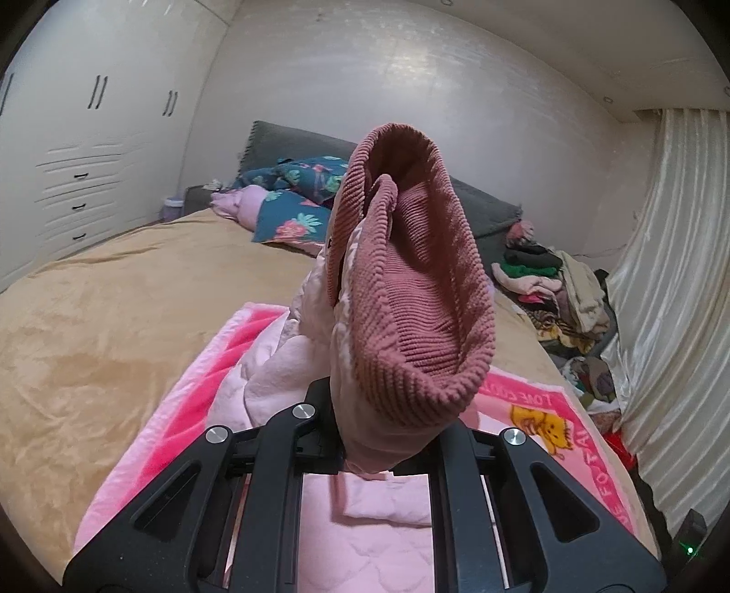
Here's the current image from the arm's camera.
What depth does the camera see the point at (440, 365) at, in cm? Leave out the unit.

6.1

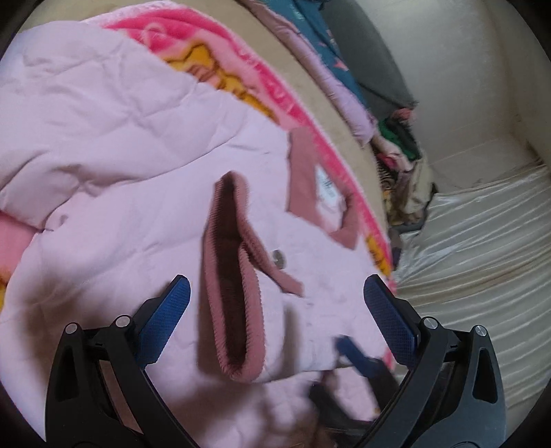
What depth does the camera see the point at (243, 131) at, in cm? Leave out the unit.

22.9

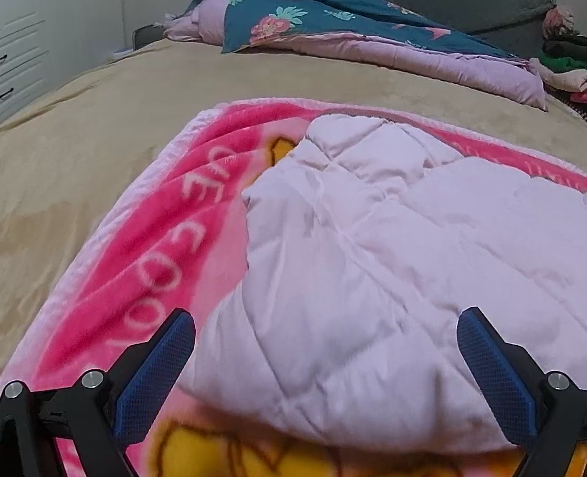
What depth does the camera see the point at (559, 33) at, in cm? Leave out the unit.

105.9

